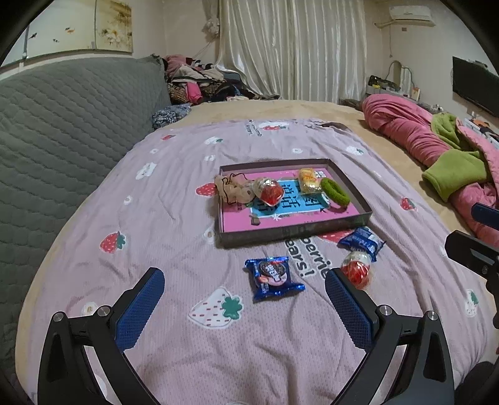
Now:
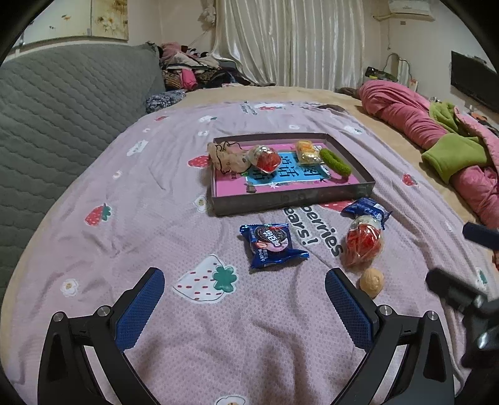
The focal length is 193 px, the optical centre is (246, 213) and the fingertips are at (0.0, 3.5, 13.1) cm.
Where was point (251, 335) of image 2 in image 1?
[253, 354]
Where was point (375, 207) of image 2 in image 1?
[370, 239]
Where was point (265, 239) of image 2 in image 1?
[267, 274]
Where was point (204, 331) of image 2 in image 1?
[214, 351]
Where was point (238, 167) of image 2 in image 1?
[243, 199]
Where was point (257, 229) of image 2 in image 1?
[260, 264]
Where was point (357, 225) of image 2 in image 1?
[349, 261]
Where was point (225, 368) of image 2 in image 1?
[231, 380]
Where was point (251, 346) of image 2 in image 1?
[253, 363]
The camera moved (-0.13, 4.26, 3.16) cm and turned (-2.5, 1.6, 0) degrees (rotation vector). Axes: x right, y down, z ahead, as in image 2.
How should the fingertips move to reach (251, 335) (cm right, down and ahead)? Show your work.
In image 1: (253, 354)
Lens distortion: too large to triangulate
Estimated depth ≈ 16.3 cm
Right of the camera ≈ 0.5 cm
Down from the camera ≈ 12.0 cm
Offset = (right, down, depth) - fingertips = (0.5, 12.0, 16.3) - (0.0, 3.5, 13.1) = (0.5, 8.5, 3.2) cm
Between the fingers? no
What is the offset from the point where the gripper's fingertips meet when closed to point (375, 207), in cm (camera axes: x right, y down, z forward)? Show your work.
In image 1: (370, 239)
Lens distortion: too large to triangulate
Estimated depth ≈ 26.4 cm
Right of the camera ≈ 21.1 cm
Down from the camera ≈ -1.0 cm
Offset = (right, down, depth) - fingertips = (21.1, -1.0, 26.4) - (0.0, 3.5, 13.1) = (21.1, -4.5, 13.3) cm
Between the fingers? no
